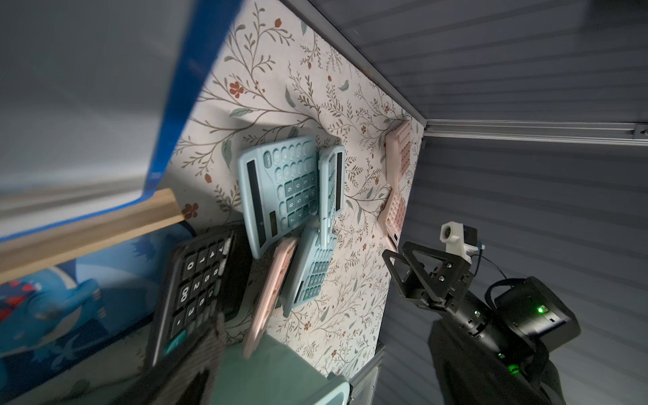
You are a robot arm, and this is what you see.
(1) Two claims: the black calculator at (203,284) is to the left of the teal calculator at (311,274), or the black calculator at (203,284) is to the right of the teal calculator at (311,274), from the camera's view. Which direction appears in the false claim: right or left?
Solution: right
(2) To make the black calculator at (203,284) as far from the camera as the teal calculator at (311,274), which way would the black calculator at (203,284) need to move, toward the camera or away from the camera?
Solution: away from the camera
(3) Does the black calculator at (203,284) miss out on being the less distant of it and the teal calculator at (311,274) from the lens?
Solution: no
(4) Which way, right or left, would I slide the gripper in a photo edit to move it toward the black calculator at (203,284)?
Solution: left
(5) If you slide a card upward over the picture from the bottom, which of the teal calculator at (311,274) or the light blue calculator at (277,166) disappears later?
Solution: the light blue calculator
